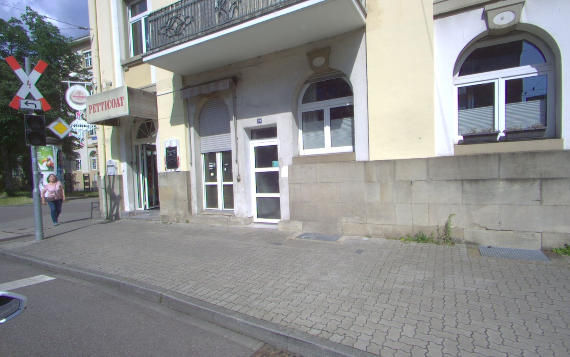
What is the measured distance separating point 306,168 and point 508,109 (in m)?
3.88

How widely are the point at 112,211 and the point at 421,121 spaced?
400 inches

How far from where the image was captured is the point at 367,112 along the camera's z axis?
19.7ft

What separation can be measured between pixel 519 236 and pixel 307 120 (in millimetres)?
4765

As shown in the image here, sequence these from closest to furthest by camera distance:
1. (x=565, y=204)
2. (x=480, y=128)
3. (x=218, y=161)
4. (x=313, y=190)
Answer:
(x=565, y=204)
(x=480, y=128)
(x=313, y=190)
(x=218, y=161)

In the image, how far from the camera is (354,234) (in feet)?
20.1

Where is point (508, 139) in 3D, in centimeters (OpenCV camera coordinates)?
(394, -75, 516)

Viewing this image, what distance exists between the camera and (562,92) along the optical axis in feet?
15.3

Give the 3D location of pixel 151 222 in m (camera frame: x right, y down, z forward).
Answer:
(-4.09, 1.15, 8.90)

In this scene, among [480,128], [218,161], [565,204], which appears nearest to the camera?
[565,204]

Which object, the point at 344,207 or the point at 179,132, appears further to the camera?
the point at 179,132

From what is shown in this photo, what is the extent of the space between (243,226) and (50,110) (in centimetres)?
586

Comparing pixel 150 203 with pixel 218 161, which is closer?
pixel 218 161

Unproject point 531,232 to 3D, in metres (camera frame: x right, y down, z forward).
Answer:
(3.99, 0.75, 4.71)

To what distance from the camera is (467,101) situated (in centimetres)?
563

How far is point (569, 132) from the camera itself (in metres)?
4.56

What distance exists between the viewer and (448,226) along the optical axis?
524 centimetres

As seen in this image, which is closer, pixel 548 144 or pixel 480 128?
pixel 548 144

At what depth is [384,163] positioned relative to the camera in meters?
5.75

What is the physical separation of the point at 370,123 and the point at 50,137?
23169mm

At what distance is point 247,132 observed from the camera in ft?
25.3

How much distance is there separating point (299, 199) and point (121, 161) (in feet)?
23.2

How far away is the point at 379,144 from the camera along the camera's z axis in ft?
19.3
